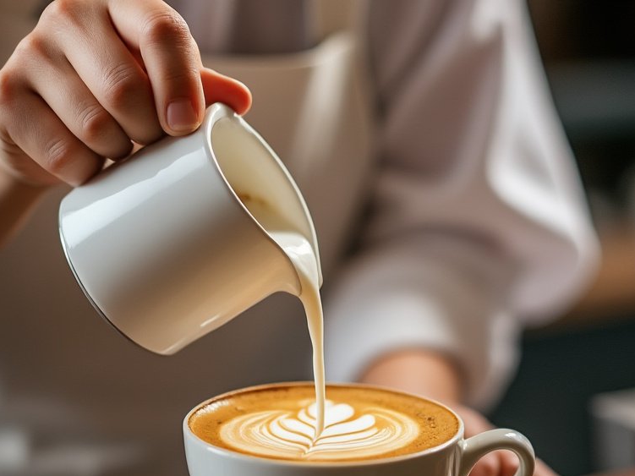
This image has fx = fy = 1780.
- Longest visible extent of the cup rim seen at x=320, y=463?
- 10.6 centimeters.
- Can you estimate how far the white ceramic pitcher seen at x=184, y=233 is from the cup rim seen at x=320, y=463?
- 9.9 centimeters.
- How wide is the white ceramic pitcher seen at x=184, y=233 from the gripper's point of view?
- 8.8 centimeters.
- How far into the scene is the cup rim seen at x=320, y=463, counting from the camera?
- 64.4 centimeters.
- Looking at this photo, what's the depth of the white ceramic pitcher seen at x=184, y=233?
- 65.6 centimeters.
